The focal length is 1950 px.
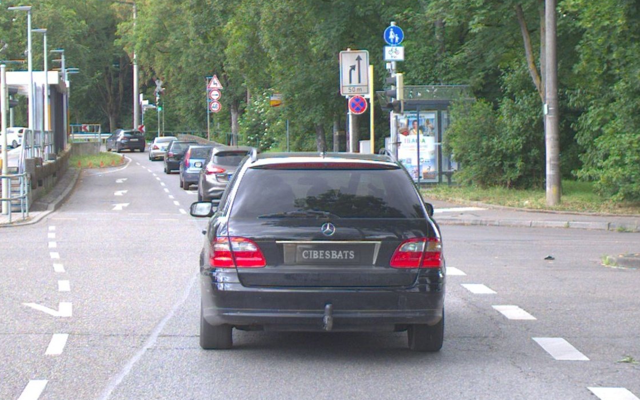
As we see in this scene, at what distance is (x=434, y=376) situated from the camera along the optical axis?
1340 centimetres

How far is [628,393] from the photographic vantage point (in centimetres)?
1266

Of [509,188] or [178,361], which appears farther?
[509,188]

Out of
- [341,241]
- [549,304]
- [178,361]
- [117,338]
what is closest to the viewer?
[341,241]

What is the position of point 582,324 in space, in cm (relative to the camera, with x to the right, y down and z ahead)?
(228, 107, 1707)

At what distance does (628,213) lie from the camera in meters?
39.5

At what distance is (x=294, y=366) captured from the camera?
45.3ft

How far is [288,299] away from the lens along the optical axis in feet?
42.9

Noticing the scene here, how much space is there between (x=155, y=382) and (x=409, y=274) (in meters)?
1.83

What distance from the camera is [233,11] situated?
6790 centimetres

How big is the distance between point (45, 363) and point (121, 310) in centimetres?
434

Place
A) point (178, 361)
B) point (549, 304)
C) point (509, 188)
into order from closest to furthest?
point (178, 361)
point (549, 304)
point (509, 188)

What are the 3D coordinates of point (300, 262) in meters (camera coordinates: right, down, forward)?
(-0.13, 0.41, 13.03)

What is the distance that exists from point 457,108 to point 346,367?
139 ft

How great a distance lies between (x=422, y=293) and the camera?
13096 millimetres

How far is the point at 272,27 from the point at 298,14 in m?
5.43

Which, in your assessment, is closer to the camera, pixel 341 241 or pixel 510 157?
pixel 341 241

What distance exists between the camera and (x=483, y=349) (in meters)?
15.1

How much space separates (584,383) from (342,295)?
1.71 m

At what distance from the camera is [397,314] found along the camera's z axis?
13051mm

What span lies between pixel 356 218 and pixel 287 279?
0.61 metres

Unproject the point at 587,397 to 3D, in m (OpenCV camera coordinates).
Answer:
(1.69, 1.24, 12.44)
